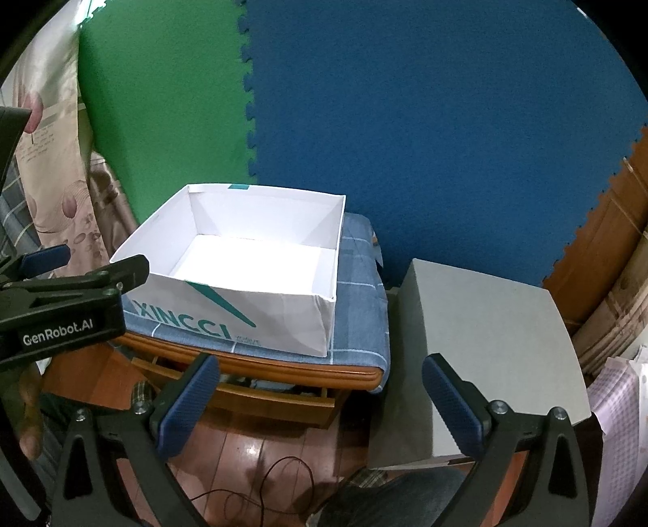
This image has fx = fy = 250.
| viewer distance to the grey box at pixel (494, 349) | 354mm |
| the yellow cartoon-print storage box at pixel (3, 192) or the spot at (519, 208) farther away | Can't see any yellow cartoon-print storage box |
